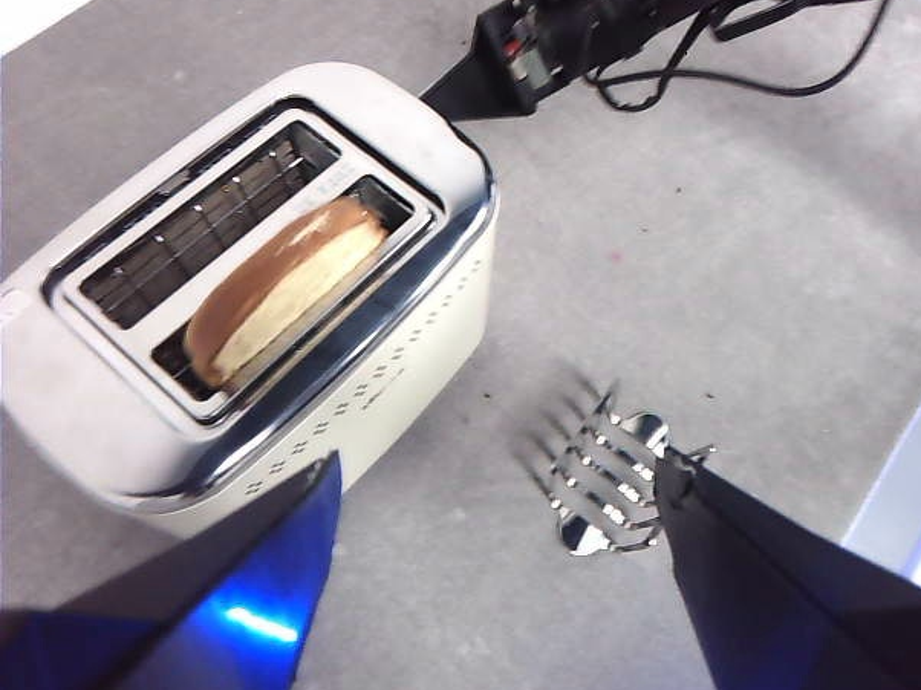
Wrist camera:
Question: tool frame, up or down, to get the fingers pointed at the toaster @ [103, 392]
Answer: Down.

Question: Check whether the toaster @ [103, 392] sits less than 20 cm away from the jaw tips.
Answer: No.

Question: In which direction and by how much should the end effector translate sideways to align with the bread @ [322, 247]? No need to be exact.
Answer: Left by 8 cm.

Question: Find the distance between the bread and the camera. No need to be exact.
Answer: 30 cm.

